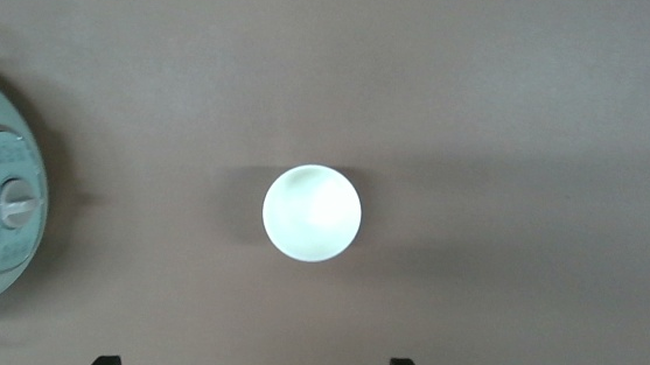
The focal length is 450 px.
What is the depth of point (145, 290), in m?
0.461
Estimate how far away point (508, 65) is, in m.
0.407
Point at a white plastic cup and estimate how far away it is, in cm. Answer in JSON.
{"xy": [312, 203], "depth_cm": 43.2}
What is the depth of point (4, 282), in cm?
39.9
